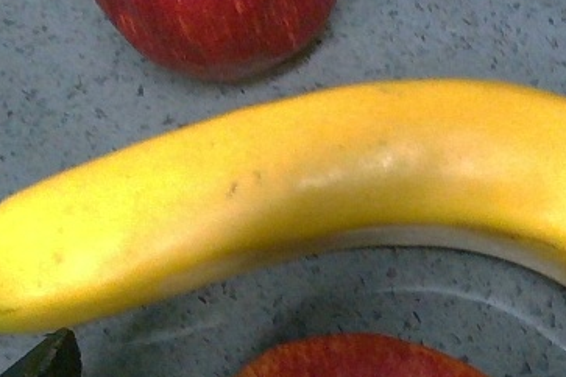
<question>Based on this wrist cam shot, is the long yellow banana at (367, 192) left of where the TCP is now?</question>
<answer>no</answer>
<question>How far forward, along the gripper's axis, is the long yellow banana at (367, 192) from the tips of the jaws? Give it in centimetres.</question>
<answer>3.7</answer>
